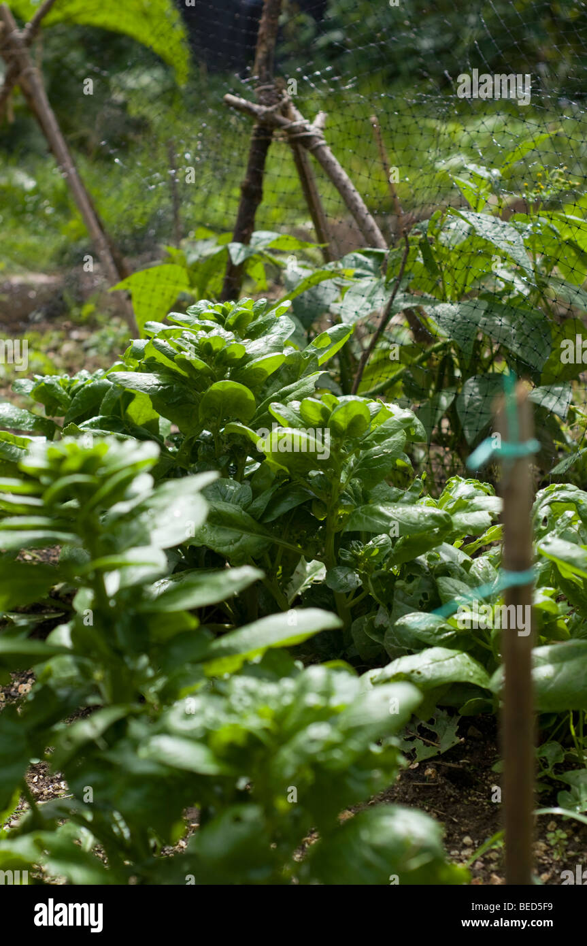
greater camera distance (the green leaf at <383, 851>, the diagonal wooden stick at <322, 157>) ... diagonal wooden stick
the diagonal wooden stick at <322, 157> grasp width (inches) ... 1.0
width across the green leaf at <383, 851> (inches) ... 2.1
